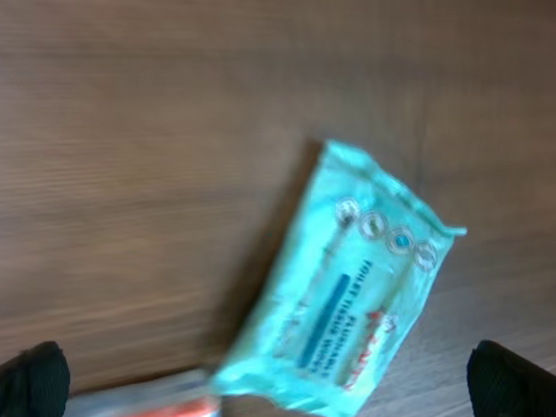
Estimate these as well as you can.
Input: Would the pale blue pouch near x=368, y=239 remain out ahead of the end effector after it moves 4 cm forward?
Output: yes
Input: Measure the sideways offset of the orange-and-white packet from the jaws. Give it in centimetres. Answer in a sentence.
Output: The off-center distance of the orange-and-white packet from the gripper centerline is 4.4 cm to the left.
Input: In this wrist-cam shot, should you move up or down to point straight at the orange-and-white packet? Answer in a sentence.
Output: In the wrist camera image, pointing straight at the orange-and-white packet requires the gripper to move down.
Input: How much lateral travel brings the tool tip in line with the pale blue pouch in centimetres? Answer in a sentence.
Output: The left/right displacement of the pale blue pouch relative to the tool tip is 4.5 cm to the right.
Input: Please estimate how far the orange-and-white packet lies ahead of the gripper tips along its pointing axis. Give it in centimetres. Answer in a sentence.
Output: The forward offset of the orange-and-white packet from the gripper's fingertips along the gripper's pointing direction is 4.0 cm.
